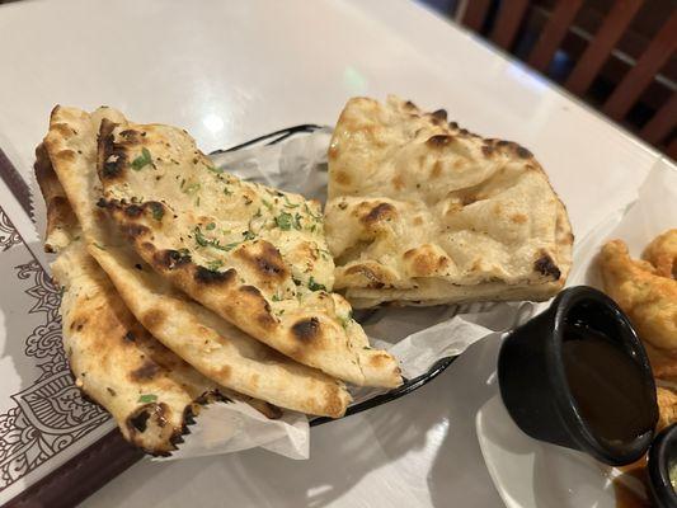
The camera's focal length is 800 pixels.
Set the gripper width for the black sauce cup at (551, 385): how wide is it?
6.4 centimetres.
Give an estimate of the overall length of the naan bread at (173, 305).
14.6 centimetres.
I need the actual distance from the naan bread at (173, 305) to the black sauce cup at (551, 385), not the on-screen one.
15.0 centimetres.
